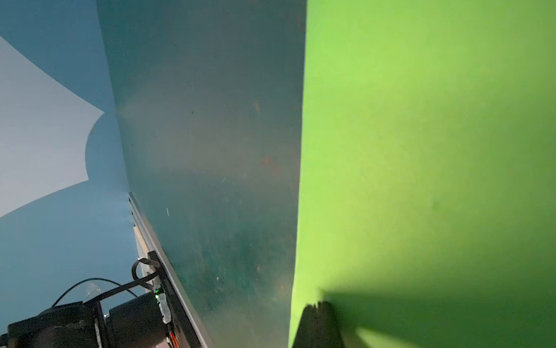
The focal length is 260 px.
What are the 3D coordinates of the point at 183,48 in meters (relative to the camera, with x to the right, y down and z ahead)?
(-0.053, -0.067, 0.156)

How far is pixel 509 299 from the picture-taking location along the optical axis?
1.79 inches

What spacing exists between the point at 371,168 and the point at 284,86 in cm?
4.1

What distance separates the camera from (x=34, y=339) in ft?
0.971

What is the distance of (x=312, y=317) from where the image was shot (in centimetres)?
8.2

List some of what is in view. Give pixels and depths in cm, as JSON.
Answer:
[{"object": "paper", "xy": [499, 158], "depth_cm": 4.2}]

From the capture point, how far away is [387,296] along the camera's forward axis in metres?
0.071

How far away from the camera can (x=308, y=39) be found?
0.235 ft

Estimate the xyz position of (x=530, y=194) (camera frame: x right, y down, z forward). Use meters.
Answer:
(0.044, 0.003, 0.040)

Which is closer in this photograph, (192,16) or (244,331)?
(192,16)

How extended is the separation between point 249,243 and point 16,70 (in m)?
0.533

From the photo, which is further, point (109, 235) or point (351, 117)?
point (109, 235)

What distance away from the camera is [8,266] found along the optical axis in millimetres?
535

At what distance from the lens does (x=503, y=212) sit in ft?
0.142

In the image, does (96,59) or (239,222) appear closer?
(239,222)

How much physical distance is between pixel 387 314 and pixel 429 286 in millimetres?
18

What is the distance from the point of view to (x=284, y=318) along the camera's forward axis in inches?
4.93

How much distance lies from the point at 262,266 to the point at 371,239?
7.5 cm
